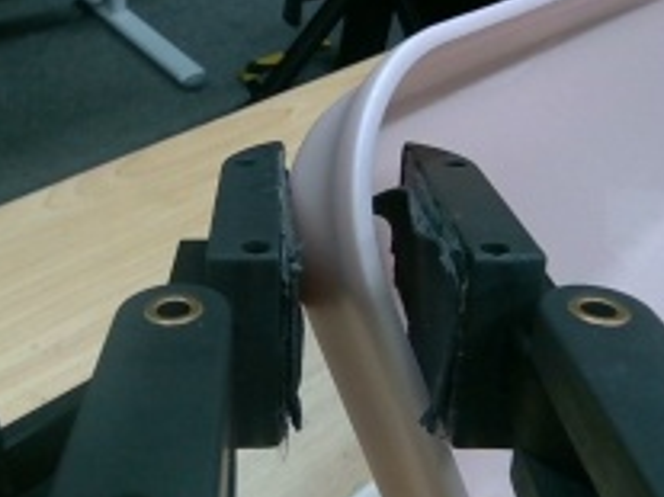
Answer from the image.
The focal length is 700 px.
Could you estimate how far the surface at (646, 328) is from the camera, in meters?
0.075 m.

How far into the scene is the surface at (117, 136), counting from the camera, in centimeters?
144.5 cm.

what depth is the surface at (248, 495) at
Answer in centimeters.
29.5 cm.

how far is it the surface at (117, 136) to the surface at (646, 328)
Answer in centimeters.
147.6 cm.

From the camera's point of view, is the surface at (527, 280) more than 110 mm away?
No.

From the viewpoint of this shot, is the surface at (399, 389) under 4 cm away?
No.

